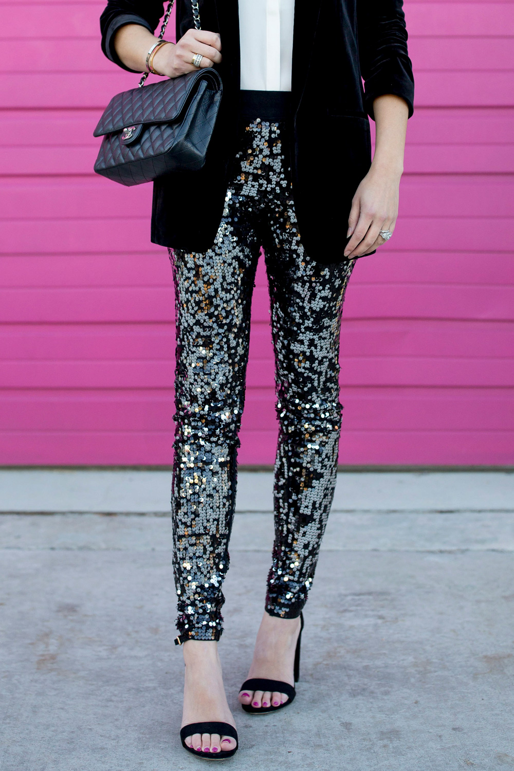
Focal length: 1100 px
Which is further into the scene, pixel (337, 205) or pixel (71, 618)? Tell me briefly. I'd go with pixel (71, 618).
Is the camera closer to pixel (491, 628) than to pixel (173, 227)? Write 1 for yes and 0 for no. 0
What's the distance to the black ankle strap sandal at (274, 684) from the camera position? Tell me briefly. Somewhere near 6.4 ft.
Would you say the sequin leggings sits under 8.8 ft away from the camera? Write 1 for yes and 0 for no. 1
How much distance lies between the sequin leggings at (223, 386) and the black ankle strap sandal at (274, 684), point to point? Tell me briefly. Best guess: 1.8 ft.
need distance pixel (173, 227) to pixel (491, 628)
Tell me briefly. Just about 3.5 ft.
